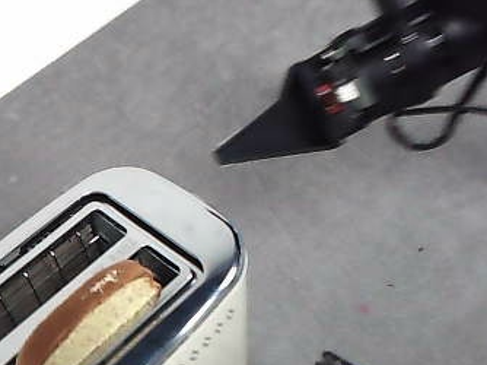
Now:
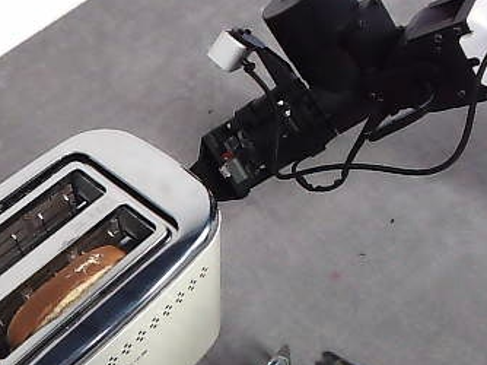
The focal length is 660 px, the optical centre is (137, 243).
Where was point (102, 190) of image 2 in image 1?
[123, 231]
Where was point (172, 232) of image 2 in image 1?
[197, 275]
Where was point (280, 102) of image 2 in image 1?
moved
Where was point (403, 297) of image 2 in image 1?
[435, 329]
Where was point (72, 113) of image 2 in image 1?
[86, 144]
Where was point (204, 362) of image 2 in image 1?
out of view
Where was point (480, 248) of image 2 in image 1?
out of view
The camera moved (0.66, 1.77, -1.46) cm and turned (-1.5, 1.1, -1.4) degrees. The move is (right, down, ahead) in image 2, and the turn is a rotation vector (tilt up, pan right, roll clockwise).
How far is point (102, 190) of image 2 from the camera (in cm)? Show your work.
Match in image 1: (123, 231)
Lens distortion: small
Without the rotation = (123, 231) rotated by (1.5, -1.1, 1.4) degrees = (111, 213)
Shift in y = 213 - 190 = 23 px
Pixels from centre = 213 - 243 = -30 px
Depth = (focal length * move down - pixels from centre * move ahead) / shift = (660 * 1.77 - (-30) * (-1.46)) / 23 = (1168.2 - 43.8) / 23 = 1124.4 / 23 = 48.9 cm
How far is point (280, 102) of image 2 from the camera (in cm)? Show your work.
Match in image 1: it moved, so can't triangulate
Estimated depth ~ 56.8 cm
